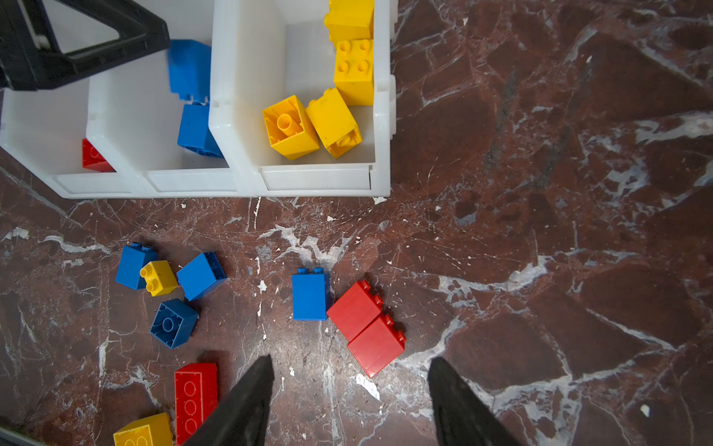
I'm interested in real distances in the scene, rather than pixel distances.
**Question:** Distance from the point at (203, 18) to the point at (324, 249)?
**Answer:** Approximately 24.9 centimetres.

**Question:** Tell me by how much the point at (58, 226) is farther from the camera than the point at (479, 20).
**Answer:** By about 10.0 centimetres.

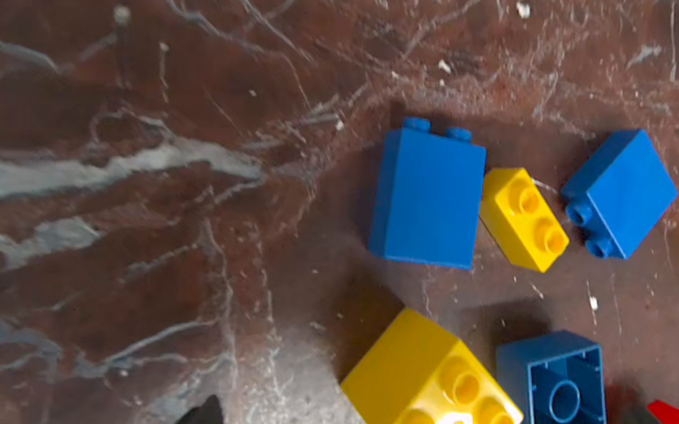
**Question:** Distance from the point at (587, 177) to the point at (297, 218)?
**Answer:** Approximately 11.0 centimetres.

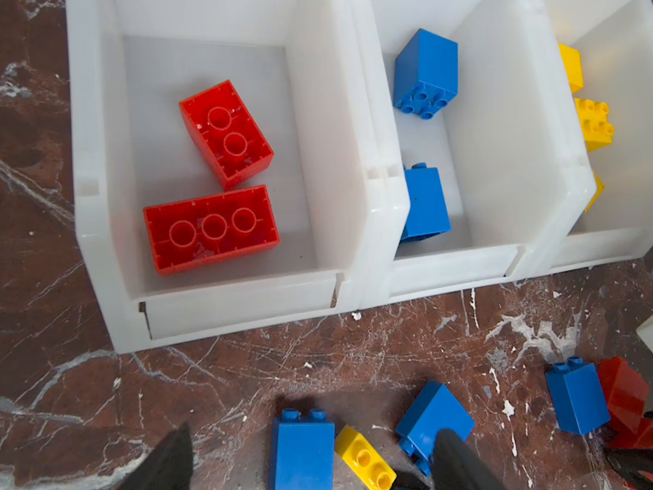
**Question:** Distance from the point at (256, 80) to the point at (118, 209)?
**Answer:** Approximately 13.4 centimetres.

